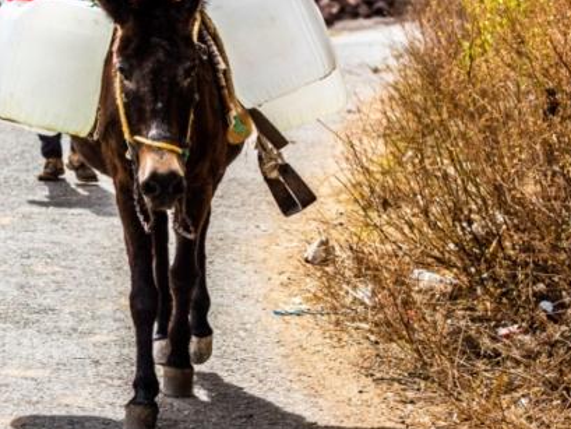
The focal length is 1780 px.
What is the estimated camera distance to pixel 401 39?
2171 cm

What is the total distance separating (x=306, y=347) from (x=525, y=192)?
1503mm

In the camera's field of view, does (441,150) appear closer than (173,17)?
No

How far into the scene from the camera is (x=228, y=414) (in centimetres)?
757

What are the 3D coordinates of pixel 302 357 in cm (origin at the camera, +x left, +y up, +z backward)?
(-8, -68, -854)

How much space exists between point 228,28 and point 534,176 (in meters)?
1.46

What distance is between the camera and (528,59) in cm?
802

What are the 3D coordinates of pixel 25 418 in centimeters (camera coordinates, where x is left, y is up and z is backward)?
(106, -84, -727)

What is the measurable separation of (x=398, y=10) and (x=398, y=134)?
8758mm

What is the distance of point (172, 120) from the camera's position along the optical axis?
265 inches

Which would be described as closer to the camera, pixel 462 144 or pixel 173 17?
pixel 173 17

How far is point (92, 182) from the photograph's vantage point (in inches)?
474

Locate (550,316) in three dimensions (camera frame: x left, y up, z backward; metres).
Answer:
(-1.18, -0.46, -8.09)

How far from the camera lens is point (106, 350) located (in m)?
8.35

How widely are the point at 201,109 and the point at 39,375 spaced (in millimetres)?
1486

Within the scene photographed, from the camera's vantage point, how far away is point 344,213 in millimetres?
10080

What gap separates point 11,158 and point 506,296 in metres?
5.40

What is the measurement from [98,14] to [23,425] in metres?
1.76

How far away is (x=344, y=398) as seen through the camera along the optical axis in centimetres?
793

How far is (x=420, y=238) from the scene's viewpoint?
8609 mm
